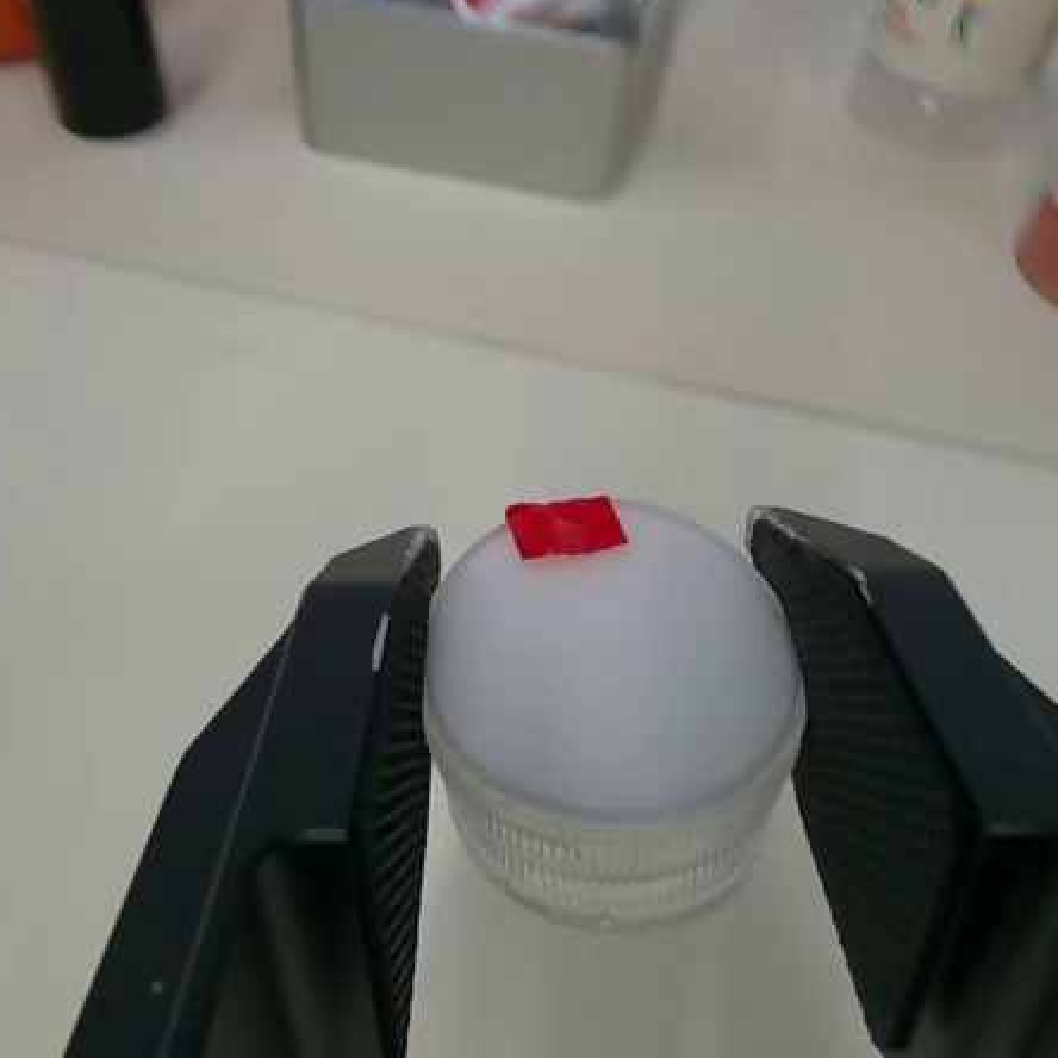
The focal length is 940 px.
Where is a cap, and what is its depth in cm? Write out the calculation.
Location: (613, 692)
Opposite edges: (432, 751), (800, 686)
Apparent size = √((800 - 432)² + (751 - 686)²) = 374 px
True size ≈ 3.3 cm
Depth = focal length × true size / apparent size = 940 × 3.3 / 374 = 8.3 cm
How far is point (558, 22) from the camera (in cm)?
26.7
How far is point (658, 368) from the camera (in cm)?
25.4
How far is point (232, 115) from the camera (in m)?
0.319
